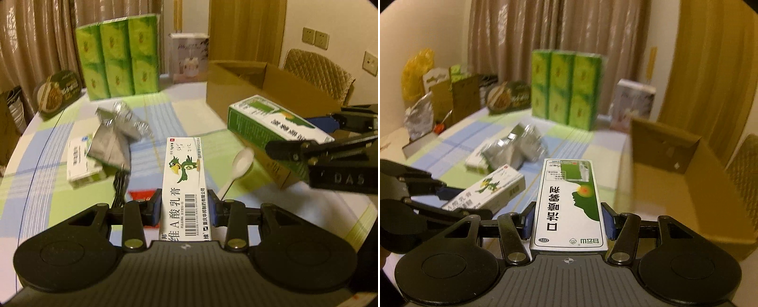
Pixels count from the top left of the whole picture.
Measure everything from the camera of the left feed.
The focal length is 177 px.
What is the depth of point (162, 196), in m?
0.14
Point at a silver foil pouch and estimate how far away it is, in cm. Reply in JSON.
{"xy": [111, 146], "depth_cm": 29.5}
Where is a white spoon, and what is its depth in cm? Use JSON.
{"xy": [238, 166], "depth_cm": 30.6}
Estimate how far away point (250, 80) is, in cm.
48.9
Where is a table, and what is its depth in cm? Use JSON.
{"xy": [35, 179], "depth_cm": 26.8}
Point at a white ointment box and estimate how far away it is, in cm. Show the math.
Location: (186, 179)
Endpoints: (162, 189), (206, 189)
Apparent size = 206 − 162 = 44 px
Real size ≈ 3.7 cm
Depth = focal length × real size ÷ apparent size = 177 × 3.7 ÷ 44 = 14.9 cm
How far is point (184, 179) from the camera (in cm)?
15.2
